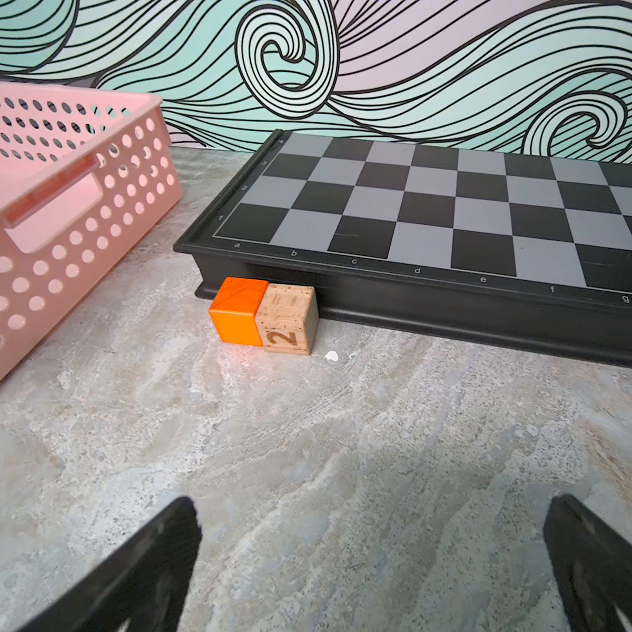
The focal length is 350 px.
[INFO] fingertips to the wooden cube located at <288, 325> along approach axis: 11.7 cm
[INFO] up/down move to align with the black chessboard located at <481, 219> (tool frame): 3.2 cm up
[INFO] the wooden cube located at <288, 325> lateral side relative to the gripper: left
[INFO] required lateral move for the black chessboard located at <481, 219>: right
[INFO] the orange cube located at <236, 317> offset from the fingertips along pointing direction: 12.4 cm
